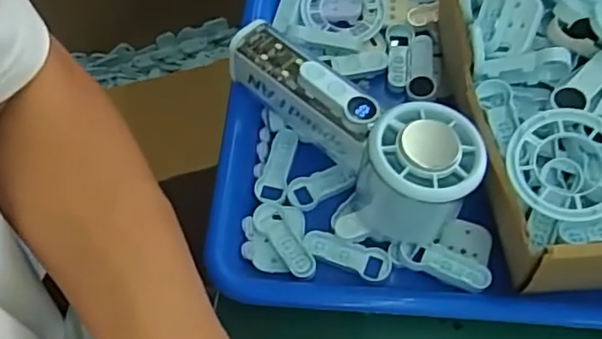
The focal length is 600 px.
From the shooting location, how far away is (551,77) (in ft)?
1.053

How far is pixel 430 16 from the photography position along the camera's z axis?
0.402 m

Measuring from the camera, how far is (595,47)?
1.042ft

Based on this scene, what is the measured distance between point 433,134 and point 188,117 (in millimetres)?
417

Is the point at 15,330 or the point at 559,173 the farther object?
the point at 559,173

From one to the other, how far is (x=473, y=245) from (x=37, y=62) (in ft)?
0.791

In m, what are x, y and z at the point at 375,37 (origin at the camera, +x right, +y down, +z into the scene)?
(0.050, -0.088, 0.402)

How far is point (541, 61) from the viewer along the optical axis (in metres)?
0.310

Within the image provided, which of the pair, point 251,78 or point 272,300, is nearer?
point 272,300

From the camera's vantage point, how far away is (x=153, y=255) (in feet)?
0.841

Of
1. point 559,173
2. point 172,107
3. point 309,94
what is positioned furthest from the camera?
point 172,107

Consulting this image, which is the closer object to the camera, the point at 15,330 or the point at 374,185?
the point at 15,330

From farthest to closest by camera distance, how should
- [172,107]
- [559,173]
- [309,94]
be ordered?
1. [172,107]
2. [309,94]
3. [559,173]

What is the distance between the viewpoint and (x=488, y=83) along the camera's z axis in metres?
0.319

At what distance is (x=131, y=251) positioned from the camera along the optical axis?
0.837 ft

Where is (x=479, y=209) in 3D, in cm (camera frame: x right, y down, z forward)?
(10.0, 2.2, 33.7)

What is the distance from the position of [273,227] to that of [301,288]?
0.048 meters

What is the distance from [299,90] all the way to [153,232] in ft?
0.370

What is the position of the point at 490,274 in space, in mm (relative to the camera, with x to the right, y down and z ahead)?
(101, 56, 319)

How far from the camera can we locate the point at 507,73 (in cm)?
32.0

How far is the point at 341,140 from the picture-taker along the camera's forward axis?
1.051 ft

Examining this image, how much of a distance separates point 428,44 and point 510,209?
0.489 feet

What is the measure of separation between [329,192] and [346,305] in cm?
7.3
